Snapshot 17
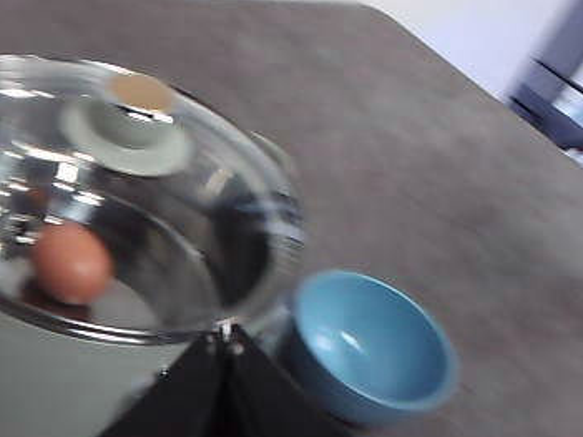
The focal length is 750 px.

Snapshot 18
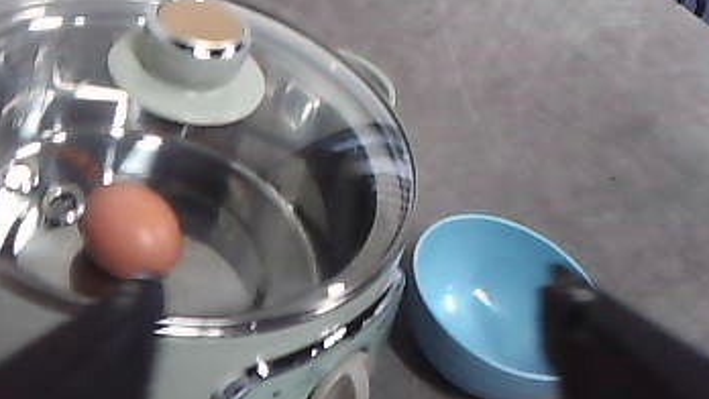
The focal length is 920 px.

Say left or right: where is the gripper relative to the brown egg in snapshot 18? Right
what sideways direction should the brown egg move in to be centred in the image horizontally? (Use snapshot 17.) Right
